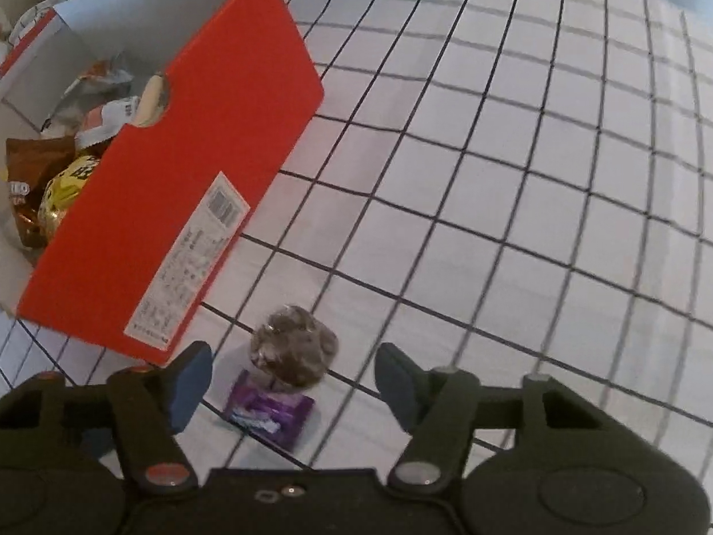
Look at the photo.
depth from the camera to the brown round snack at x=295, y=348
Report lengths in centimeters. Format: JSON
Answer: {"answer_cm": 17.7}
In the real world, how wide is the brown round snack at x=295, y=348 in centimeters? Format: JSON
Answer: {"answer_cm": 3.6}
